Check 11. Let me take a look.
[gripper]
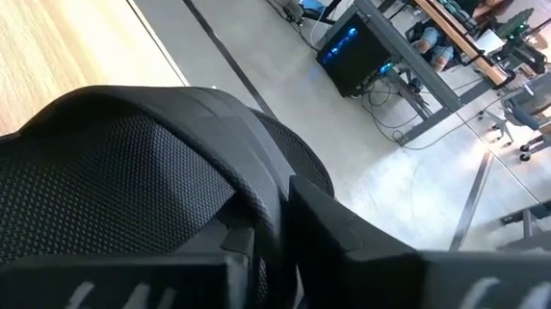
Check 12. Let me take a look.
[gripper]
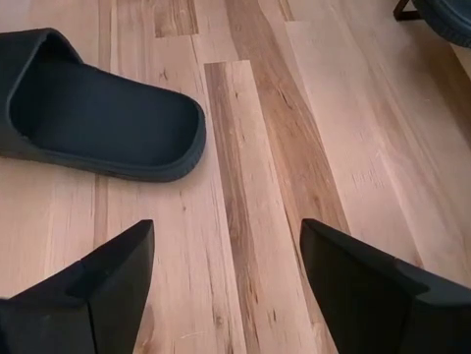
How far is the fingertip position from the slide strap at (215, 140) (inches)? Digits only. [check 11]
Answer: 1.3
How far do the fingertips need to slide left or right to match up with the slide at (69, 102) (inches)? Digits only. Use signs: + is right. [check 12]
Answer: -4.6
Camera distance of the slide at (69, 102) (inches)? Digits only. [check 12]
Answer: 10.0
